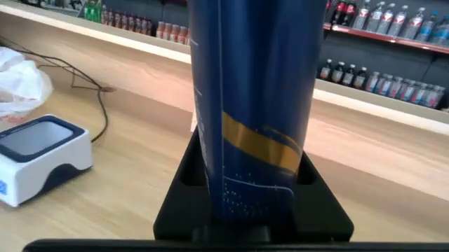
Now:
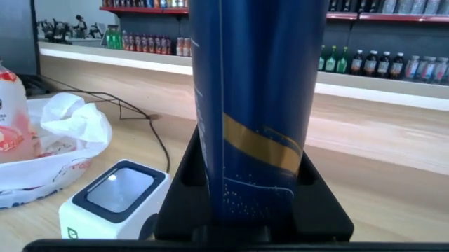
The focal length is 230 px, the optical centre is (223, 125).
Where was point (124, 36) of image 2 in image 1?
[104, 11]
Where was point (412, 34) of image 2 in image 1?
[376, 52]
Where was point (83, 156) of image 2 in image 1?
[12, 109]
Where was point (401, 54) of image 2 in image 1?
[364, 68]
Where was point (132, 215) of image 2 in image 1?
[39, 158]
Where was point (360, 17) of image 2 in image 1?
[333, 28]
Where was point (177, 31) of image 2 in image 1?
[160, 15]
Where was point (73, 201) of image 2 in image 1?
out of view
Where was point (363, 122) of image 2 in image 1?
hidden
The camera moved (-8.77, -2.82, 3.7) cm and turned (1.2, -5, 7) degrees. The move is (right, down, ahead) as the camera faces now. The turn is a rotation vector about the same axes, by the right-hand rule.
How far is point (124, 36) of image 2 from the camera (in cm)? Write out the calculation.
Match in image 1: (104, 11)
Lens distortion: small
Without the rotation = (104, 11) rotated by (-1.2, 5, -7) degrees = (117, 35)
Shift in x = 117 - 124 = -7 px, too small to triangulate
Estimated depth: about 201.5 cm
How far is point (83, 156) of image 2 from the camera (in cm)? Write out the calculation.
Match in image 1: (12, 109)
Lens distortion: small
Without the rotation = (12, 109) rotated by (-1.2, 5, -7) degrees = (46, 138)
Shift in x = 46 - 83 = -37 px
Pixels from centre = 46 - 223 = -177 px
Depth = (focal length * move right - pixels from centre * move ahead) / shift = (230 * (-8.77) - (-177) * 3.7) / (-37) = (-2017.1 - (-654.9)) / (-37) = -1362.2 / (-37) = 36.8 cm
